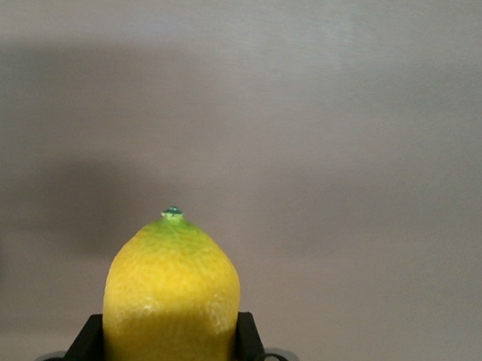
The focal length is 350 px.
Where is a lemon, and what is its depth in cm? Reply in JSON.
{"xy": [172, 286], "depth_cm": 13.7}
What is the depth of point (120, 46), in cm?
24.9
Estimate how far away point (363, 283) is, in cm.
34.1
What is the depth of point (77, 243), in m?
0.31
